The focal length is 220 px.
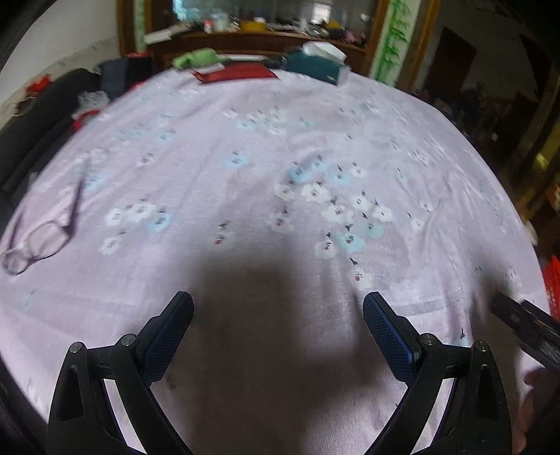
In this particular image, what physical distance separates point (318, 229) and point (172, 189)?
0.13m

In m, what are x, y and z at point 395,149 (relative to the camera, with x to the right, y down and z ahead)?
(0.163, -0.117, 0.253)

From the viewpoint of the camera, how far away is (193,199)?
16.4 centimetres

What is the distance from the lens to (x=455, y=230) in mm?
179

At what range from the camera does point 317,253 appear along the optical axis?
0.15 m

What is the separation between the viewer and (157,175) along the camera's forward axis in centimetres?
17.7

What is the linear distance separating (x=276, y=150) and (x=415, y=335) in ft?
0.66

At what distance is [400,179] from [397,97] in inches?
17.96

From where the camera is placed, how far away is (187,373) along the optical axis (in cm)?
9.4

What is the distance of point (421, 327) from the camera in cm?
11.8

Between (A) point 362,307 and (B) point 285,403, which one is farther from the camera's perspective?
(A) point 362,307

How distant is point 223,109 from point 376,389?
13.63 inches

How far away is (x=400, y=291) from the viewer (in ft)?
0.44

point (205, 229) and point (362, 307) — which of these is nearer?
point (362, 307)

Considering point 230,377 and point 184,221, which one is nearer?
point 230,377

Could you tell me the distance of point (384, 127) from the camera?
0.960 ft

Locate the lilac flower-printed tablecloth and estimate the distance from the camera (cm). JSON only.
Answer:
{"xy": [280, 140], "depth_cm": 22.4}

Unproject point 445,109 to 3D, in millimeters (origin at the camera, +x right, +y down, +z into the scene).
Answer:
(2651, -1966, 2227)
